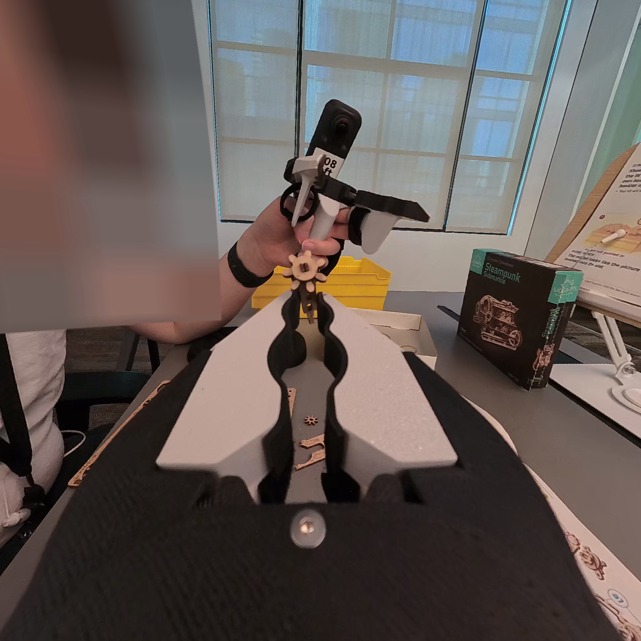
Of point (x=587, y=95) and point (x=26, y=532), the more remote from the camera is point (x=587, y=95).
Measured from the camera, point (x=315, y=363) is 0.479 meters away.
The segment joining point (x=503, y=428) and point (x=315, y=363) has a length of 0.256 meters.
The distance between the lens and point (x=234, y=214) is 2.898 meters.
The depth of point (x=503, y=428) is 0.340 meters.
